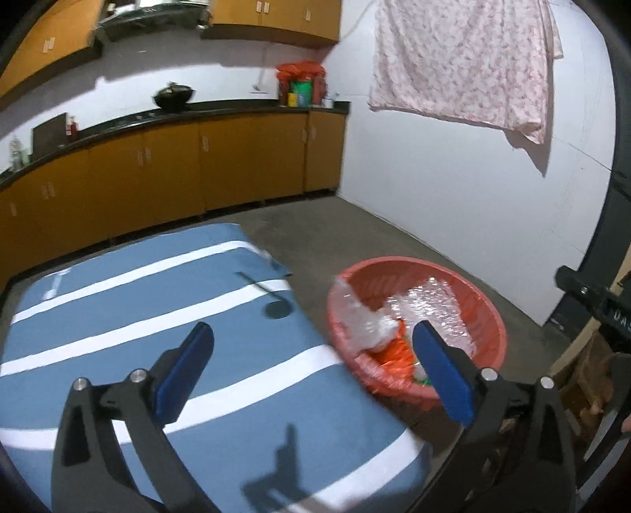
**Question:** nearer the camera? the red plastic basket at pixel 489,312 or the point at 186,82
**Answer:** the red plastic basket at pixel 489,312

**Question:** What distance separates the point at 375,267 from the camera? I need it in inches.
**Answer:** 15.8 inches

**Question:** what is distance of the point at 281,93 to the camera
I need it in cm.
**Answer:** 176.8 centimeters

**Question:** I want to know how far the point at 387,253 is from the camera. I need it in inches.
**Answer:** 54.9 inches

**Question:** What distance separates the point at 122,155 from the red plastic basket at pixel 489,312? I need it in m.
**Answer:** 1.745 meters

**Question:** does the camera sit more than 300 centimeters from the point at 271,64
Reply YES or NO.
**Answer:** NO

